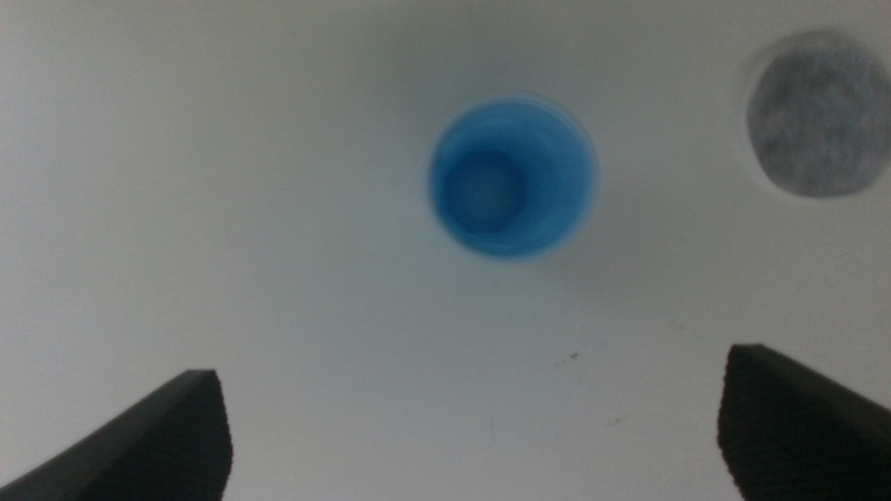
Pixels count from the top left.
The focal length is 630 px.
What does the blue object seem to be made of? It seems to be made of plastic.
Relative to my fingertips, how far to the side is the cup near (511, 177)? 31 mm right
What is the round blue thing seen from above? It looks like a cup.
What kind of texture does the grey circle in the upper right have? Mottled and rough-looking.
